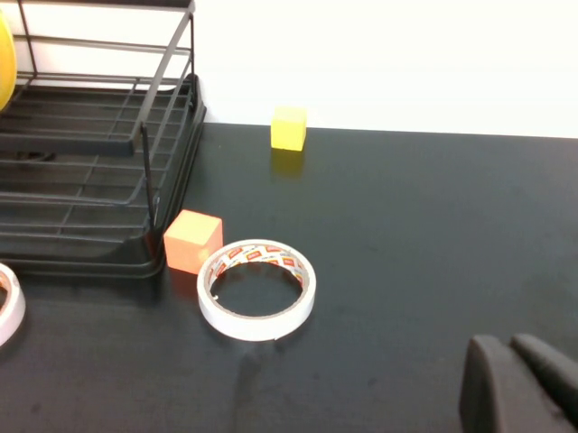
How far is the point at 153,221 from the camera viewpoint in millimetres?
461

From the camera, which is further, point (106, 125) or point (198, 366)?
point (106, 125)

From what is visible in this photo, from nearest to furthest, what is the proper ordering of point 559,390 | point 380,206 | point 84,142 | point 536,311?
1. point 559,390
2. point 84,142
3. point 536,311
4. point 380,206

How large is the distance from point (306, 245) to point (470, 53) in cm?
32.6

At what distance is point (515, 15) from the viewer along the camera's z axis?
0.615m

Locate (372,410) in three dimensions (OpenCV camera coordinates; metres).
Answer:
(0.058, 0.125, 0.377)

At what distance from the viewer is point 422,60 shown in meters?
0.650

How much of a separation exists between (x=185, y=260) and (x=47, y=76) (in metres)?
0.374

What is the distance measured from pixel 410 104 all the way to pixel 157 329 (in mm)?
435

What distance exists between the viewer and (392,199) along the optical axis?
563 mm

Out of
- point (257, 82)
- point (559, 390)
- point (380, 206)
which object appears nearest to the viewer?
point (559, 390)

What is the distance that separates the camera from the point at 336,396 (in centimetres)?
38.4

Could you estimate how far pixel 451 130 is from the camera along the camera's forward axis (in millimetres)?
707

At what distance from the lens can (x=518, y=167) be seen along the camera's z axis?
2.054 feet

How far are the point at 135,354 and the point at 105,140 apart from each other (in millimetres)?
155

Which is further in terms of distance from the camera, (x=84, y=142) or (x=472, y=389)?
(x=84, y=142)

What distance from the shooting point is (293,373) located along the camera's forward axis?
396mm

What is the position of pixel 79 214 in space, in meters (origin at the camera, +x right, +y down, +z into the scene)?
(-0.187, -0.013, 0.496)

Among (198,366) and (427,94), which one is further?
(427,94)

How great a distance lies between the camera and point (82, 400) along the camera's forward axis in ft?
1.213

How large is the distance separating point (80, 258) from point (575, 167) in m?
0.540

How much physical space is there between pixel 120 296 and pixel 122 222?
7.7 centimetres

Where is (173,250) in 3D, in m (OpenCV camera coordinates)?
(-0.094, 0.018, 0.454)
